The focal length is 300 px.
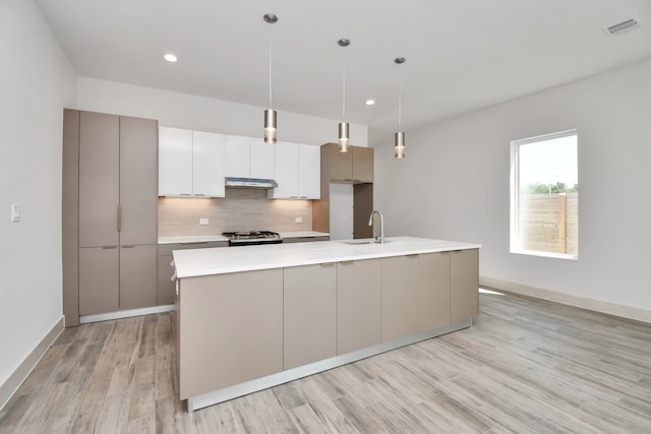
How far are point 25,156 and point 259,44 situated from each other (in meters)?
2.20

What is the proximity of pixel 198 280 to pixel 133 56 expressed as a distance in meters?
2.90

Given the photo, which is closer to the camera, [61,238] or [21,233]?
[21,233]

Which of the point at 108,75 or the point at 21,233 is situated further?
the point at 108,75

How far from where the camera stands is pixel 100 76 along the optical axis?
371 cm

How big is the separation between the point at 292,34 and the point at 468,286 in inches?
120

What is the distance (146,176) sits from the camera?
11.6ft

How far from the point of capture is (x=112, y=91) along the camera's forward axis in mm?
3846

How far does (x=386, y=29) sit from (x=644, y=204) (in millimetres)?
3398

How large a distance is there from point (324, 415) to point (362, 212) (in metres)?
4.10

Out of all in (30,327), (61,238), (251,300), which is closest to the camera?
(251,300)

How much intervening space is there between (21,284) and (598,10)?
16.6 ft

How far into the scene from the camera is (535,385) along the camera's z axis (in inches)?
82.8

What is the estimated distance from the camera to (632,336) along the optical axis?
9.52ft

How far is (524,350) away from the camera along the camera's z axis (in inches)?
104

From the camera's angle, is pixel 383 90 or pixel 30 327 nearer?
pixel 30 327

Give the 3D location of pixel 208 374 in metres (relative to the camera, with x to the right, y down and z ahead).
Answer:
(-0.72, 0.97, 1.82)

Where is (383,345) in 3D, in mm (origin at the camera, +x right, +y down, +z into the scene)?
(515, 1129, 2600)

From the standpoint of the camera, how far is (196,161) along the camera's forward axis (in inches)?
157

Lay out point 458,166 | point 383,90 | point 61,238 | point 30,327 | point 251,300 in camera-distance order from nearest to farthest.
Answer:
point 251,300 < point 30,327 < point 61,238 < point 383,90 < point 458,166

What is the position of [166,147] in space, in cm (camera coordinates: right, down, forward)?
(-205, -89, 380)

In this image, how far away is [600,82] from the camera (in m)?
3.55

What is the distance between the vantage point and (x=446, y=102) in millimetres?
4559
